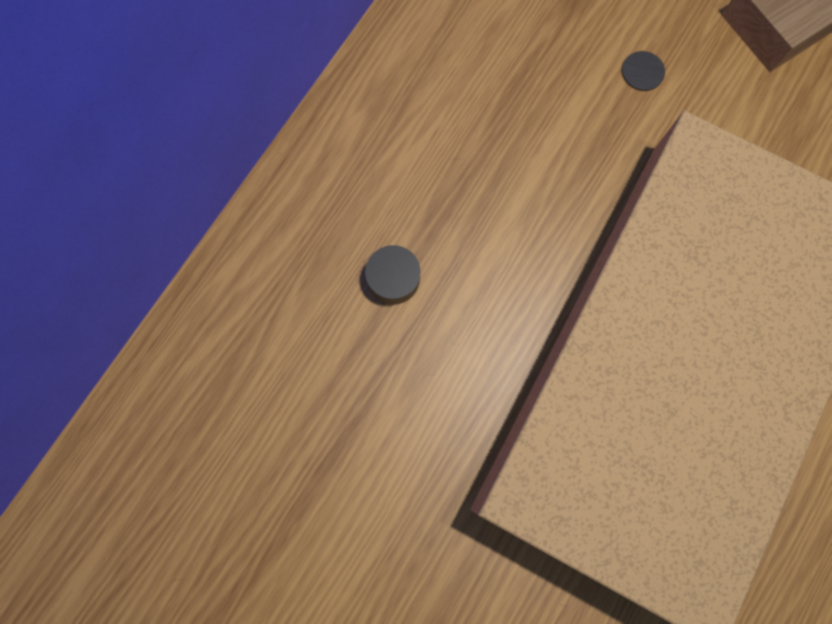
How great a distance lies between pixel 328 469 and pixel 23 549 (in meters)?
0.159

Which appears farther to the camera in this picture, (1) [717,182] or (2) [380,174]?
(2) [380,174]

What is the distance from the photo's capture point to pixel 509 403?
0.387 metres

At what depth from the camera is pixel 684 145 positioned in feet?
1.212

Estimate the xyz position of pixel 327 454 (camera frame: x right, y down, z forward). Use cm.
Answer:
(-4.7, 7.5, 38.0)

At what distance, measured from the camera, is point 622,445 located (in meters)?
0.337

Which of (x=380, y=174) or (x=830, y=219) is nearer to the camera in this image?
(x=830, y=219)

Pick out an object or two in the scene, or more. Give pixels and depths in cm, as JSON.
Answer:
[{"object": "cap", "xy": [393, 274], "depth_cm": 38.6}]

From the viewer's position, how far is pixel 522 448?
1.104ft

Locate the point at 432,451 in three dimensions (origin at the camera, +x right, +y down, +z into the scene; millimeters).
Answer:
(9, 73, 381)

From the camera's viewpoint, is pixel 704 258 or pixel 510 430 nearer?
pixel 704 258

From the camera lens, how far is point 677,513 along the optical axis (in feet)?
1.086

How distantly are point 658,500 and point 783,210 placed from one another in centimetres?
15.9

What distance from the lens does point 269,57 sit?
14.14 inches

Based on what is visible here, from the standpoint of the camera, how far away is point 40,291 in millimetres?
295

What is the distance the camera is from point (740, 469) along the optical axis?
0.335 meters

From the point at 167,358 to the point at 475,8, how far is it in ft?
0.897

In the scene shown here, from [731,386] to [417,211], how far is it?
18.7cm
